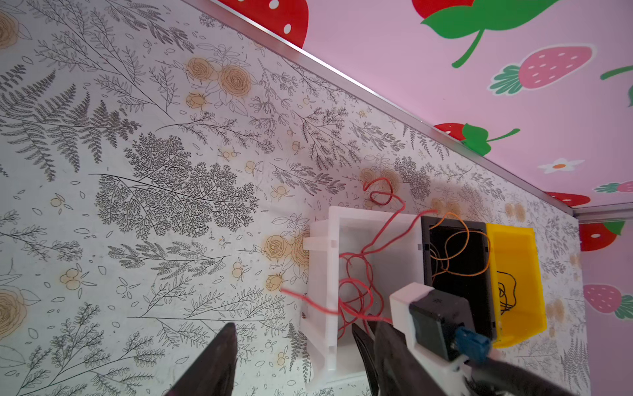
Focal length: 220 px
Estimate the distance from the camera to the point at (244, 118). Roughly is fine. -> 281 millimeters
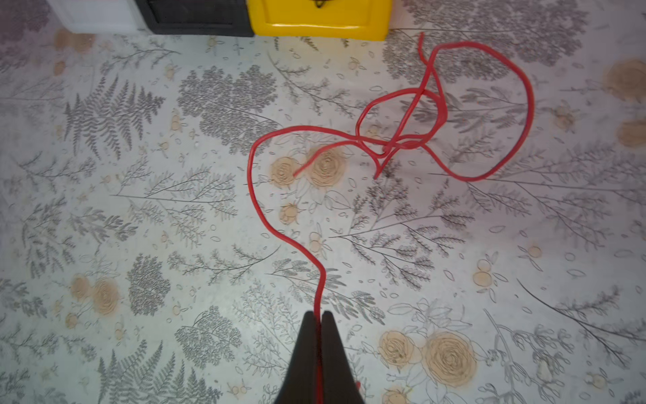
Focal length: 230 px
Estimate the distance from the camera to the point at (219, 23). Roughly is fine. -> 214 millimeters
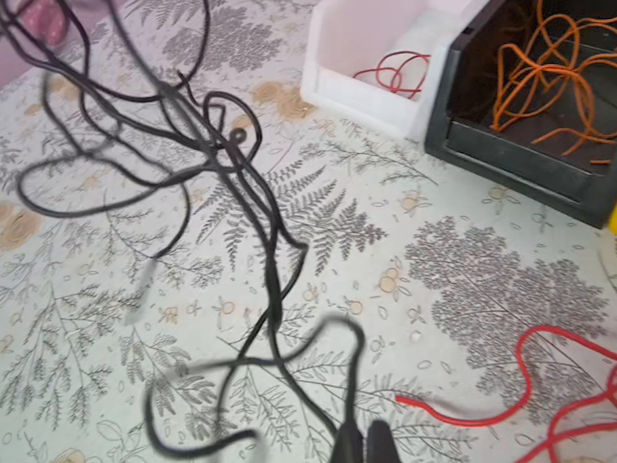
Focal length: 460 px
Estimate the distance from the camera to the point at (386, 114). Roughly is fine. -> 317 millimeters
